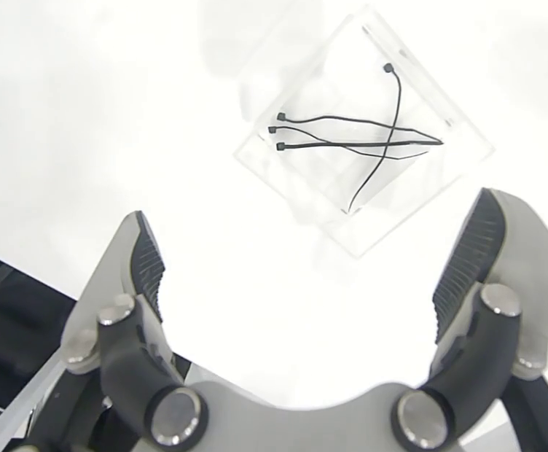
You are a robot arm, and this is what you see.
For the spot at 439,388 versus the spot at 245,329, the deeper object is the spot at 245,329.
